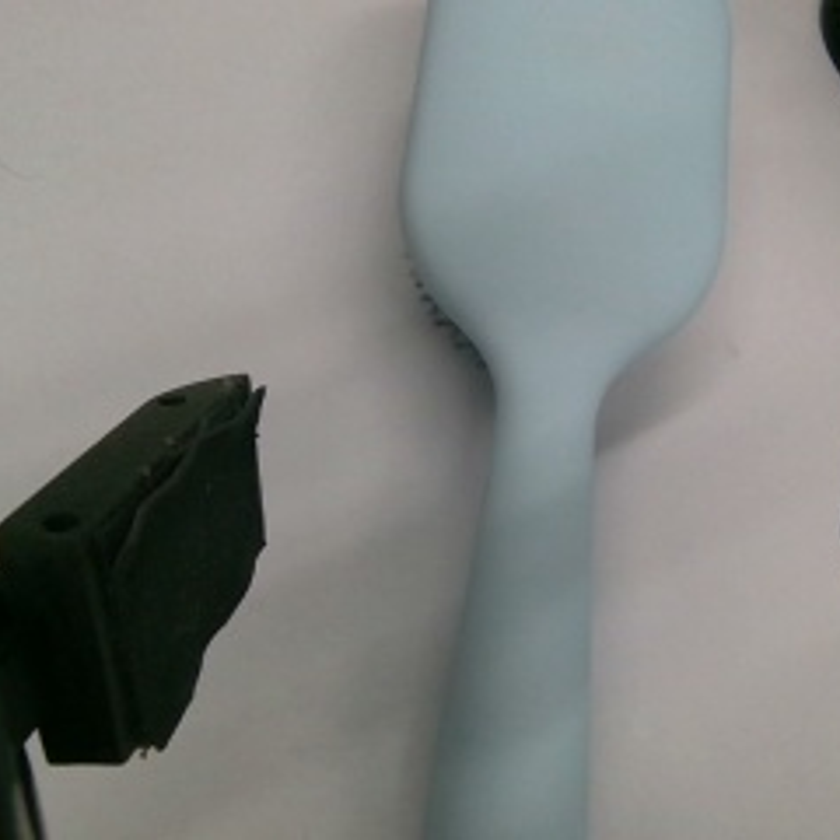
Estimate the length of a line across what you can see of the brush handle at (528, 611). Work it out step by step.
Real span ≈ 2.4 cm
Opposite edges: (465, 610), (591, 613)
Span in the image = sqrt((591 - 465)^2 + (613 - 610)^2) = 126 px
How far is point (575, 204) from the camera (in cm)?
15.9
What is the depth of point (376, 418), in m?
0.176
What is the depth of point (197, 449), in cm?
8.3
